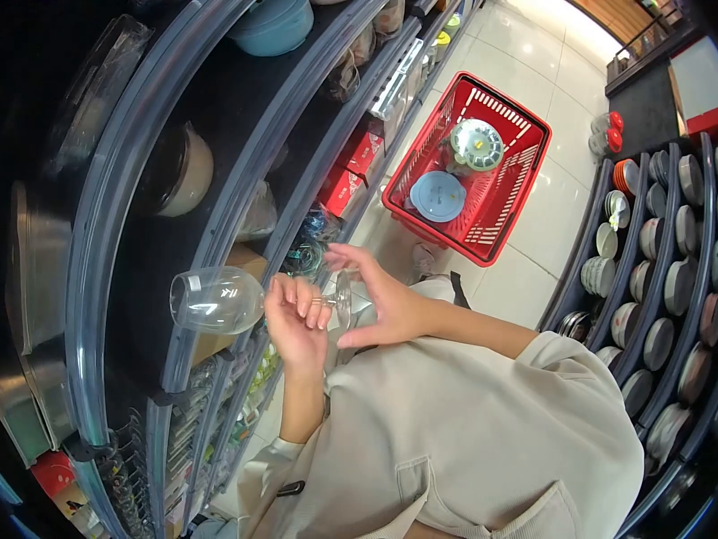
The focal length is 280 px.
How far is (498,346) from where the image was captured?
31.5 cm

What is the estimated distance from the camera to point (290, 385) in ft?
1.023

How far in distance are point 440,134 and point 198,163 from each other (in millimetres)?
726

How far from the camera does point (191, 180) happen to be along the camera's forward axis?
0.330 metres

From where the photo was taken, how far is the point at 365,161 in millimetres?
965

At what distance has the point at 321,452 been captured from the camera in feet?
0.772

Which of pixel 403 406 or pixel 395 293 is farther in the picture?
pixel 395 293

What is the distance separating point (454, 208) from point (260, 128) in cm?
58.5

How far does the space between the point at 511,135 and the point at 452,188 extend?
273 mm

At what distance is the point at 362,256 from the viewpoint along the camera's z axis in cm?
30.2

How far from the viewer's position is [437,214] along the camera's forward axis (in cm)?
76.3

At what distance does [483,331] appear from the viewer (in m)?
0.324

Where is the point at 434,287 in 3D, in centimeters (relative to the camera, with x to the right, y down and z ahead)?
(14.1, 3.3, 50.5)

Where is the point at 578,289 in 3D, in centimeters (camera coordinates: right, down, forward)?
(109.3, 9.9, 104.9)

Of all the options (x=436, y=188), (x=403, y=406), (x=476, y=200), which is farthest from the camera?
(x=476, y=200)

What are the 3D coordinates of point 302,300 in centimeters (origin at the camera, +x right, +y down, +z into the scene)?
(-6.3, 3.5, 30.6)

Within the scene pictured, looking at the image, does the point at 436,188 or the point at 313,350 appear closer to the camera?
the point at 313,350

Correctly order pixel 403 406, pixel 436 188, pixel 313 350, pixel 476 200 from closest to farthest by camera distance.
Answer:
pixel 403 406 < pixel 313 350 < pixel 436 188 < pixel 476 200

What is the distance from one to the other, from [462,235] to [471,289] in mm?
558

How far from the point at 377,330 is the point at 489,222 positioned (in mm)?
562

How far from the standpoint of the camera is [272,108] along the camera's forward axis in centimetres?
37.0

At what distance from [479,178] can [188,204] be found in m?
0.878
